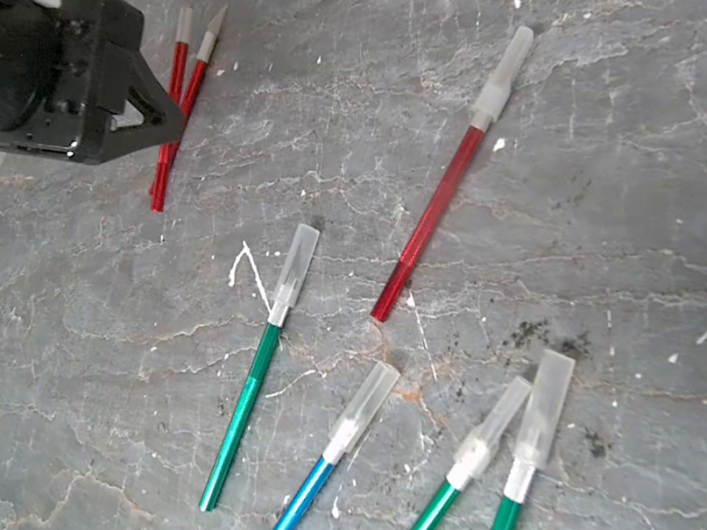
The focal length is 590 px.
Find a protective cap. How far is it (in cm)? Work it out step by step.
Location: (297, 262)
Edge pixels: (275, 324), (310, 226)
Apparent size = √((310 - 275)² + (324 - 226)²) = 104 px
True size ≈ 5.1 cm
Depth = focal length × true size / apparent size = 590 × 5.1 / 104 = 28.9 cm
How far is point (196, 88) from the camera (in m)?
0.403
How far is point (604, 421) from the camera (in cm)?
21.4
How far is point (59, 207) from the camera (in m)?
0.467
